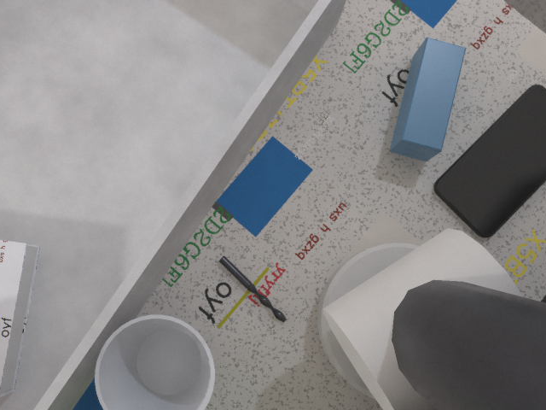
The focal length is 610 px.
- Distance from point (231, 65) to the phone at (510, 161)?
- about 279 mm
- What's the distance to the phone at (510, 161) from the camera position?
- about 577 mm
- How far does the camera sit from the block at (427, 100)?
- about 540 mm
- Estimate the camera's range to the cup at (154, 366).
- about 544 mm
- The cup at (154, 366) is how far from point (540, 179)?
- about 395 mm
